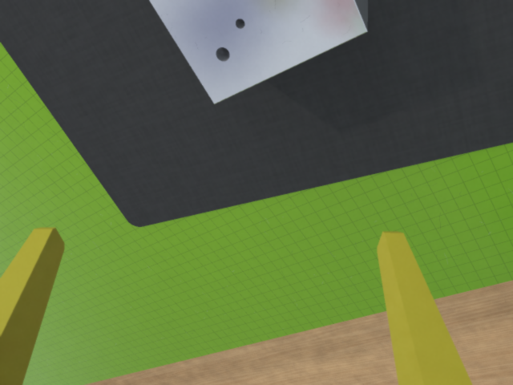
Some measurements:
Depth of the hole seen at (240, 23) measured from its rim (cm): 1 cm
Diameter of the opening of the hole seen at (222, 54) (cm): 1 cm
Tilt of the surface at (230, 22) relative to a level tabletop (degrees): 0 degrees
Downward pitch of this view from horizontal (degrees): 52 degrees
